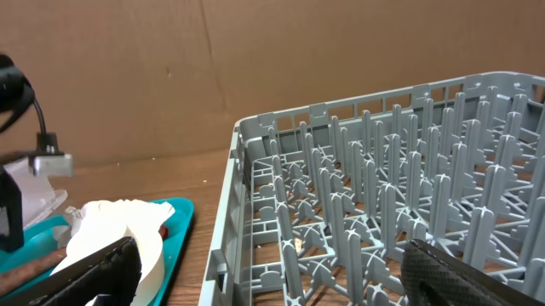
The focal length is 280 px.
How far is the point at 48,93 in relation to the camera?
2.045ft

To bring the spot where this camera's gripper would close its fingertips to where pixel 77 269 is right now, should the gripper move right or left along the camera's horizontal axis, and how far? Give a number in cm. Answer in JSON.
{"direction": "left", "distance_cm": 4.8}

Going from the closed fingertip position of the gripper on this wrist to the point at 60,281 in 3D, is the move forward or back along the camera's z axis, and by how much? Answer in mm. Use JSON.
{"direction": "back", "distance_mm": 32}

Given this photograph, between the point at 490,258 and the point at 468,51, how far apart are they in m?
0.45

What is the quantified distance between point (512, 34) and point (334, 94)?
0.34m

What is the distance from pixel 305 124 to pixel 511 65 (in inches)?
17.33

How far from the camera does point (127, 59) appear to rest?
22.76 inches

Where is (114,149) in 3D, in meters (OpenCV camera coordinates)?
(-0.383, -0.007, 0.676)

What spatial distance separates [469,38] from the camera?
1.726 ft

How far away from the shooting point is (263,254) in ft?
1.10

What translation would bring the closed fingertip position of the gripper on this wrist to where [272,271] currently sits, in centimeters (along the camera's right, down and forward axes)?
(0.3, 8.5, 18.2)

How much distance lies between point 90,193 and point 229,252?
47.4 centimetres

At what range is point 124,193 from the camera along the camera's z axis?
545 mm

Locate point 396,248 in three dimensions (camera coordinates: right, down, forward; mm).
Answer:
(134, 103, 292)

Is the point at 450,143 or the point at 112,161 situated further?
the point at 112,161

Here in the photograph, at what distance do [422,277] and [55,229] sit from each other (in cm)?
53.4

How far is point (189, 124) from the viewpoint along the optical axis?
63.6 cm

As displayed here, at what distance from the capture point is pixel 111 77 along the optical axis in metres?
0.60

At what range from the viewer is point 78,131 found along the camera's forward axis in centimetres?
66.0

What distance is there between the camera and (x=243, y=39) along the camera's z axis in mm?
547

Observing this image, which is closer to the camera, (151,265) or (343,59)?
(151,265)

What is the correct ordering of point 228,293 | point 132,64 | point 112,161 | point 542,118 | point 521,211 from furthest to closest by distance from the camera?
point 112,161 > point 132,64 > point 542,118 > point 521,211 > point 228,293

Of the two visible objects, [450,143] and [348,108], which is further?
[348,108]

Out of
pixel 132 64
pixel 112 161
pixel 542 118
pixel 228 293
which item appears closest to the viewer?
pixel 228 293

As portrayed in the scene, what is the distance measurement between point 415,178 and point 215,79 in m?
0.43

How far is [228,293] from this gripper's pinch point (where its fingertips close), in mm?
144

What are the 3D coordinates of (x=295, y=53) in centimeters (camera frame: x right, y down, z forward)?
(5.2, -19.9, 55.4)
